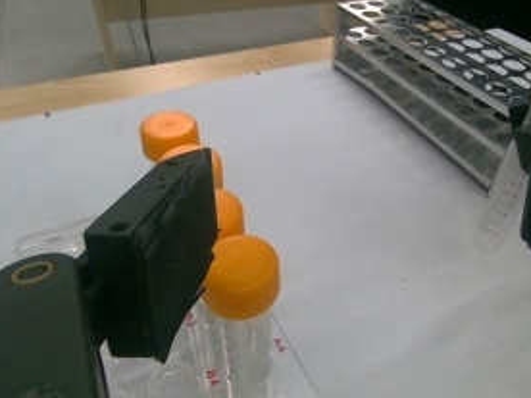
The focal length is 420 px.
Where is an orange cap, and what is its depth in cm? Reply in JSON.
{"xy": [241, 295], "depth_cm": 10.4}
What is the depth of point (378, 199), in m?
0.313
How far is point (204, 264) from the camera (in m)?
0.101
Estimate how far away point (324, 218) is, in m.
0.293
